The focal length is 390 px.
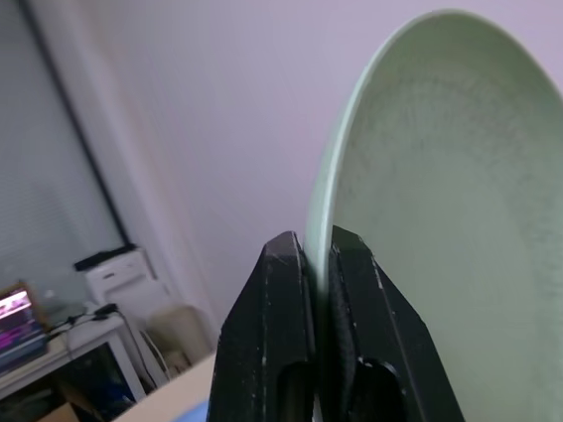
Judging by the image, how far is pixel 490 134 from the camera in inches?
6.53

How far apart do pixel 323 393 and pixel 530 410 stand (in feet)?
0.43

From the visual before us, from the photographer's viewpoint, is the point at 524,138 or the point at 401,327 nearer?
the point at 401,327

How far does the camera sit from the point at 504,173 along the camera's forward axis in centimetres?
17.3

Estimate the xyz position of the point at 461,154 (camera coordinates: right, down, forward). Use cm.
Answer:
(7.1, -2.2, 15.6)

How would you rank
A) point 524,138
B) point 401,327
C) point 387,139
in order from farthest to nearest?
point 524,138, point 387,139, point 401,327

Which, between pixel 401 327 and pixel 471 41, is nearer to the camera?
pixel 401 327

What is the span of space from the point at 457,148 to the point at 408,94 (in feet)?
0.12

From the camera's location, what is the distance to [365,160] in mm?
122

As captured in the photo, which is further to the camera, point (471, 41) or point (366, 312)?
point (471, 41)

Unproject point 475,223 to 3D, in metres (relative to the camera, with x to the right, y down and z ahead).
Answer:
(0.078, 0.005, 0.161)

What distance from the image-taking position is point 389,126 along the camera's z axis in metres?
0.13

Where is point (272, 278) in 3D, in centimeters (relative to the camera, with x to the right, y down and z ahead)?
(-0.2, 1.2, 7.0)

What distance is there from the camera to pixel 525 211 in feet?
0.59

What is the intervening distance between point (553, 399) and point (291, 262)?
0.15 m

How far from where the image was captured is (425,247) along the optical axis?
0.14 meters

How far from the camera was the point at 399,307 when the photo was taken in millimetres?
67

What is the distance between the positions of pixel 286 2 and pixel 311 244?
839mm

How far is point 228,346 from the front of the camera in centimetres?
6.2

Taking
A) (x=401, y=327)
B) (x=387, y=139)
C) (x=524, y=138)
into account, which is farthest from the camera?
(x=524, y=138)

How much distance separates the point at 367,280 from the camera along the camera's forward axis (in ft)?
0.23
